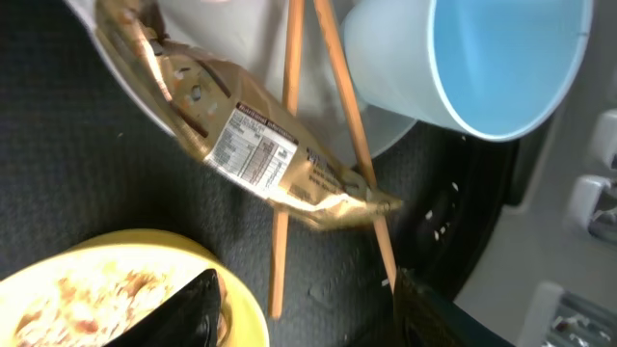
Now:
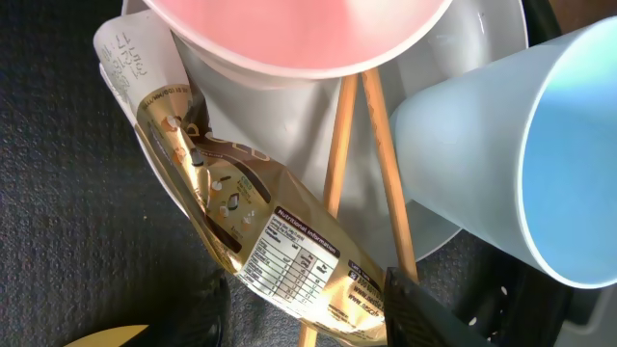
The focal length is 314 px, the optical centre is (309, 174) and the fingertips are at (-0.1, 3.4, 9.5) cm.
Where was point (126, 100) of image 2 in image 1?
[82, 4]
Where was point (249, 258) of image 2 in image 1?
[216, 144]
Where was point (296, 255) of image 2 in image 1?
[259, 142]
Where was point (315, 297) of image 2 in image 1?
[279, 177]
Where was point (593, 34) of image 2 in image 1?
out of view
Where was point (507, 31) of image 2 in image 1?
out of view
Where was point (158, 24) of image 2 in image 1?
out of view
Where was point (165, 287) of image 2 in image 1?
[149, 198]
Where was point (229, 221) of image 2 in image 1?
[195, 109]
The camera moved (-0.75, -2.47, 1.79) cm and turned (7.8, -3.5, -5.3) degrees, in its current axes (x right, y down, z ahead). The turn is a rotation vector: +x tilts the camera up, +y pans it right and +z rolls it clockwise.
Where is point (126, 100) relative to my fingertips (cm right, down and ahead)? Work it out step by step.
In image 1: (82, 4)
Lens distortion: small
With the camera's turn undone = (82, 4) rotated by (-7.8, 3.5, 5.3) degrees = (136, 44)
Disparity in y = 44 - 100 = -56 px
Pixels from centre = 44 - 174 = -130 px
Depth = (focal length * move down - pixels from centre * move ahead) / disparity = (314 * (-2.47) - (-130) * 1.79) / (-56) = (-775.58 - (-232.7)) / (-56) = -542.88 / (-56) = 9.7 cm
Right of the camera = (x - centre x) * depth / focal length = (126 - 309) * 9.7 / 314 = -5.7 cm
Down from the camera = (y - centre y) * depth / focal length = (100 - 174) * 9.7 / 314 = -2.3 cm
From the fingertips = (right, down, depth) - fingertips = (-5.7, -2.3, 9.7) - (-0.1, 3.4, 9.5) = (-5.6, -5.7, 0.2) cm
Between the fingers? no
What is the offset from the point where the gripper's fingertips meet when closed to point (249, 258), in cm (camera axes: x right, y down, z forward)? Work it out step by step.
In image 1: (216, 144)
Lens distortion: small
With the camera's turn undone = (216, 144) rotated by (-7.8, 3.5, 5.3) degrees = (238, 180)
Disparity in y = 180 - 258 = -78 px
Pixels from centre = 180 - 174 = 6 px
Depth = (focal length * move down - pixels from centre * move ahead) / disparity = (314 * (-2.47) - 6 * 1.79) / (-78) = (-775.58 - 10.74) / (-78) = -786.32 / (-78) = 10.1 cm
Right of the camera = (x - centre x) * depth / focal length = (249 - 309) * 10.1 / 314 = -1.9 cm
Down from the camera = (y - centre y) * depth / focal length = (258 - 174) * 10.1 / 314 = 2.7 cm
From the fingertips = (right, down, depth) - fingertips = (-1.9, 2.7, 10.1) - (-0.1, 3.4, 9.5) = (-1.8, -0.7, 0.6) cm
Between the fingers? maybe
